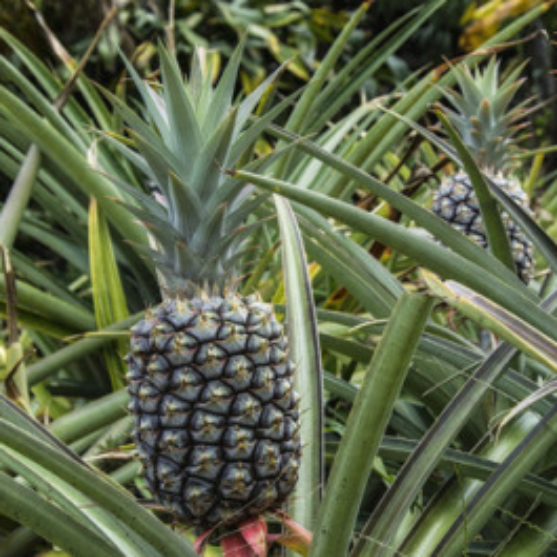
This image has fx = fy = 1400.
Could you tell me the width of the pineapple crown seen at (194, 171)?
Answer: 3.6 in
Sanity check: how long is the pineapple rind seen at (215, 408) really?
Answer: 6.2 in
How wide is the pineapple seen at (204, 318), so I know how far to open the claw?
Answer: 3.7 in
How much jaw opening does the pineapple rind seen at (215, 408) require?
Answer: 4.3 in
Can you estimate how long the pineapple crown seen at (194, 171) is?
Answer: 6.4 in
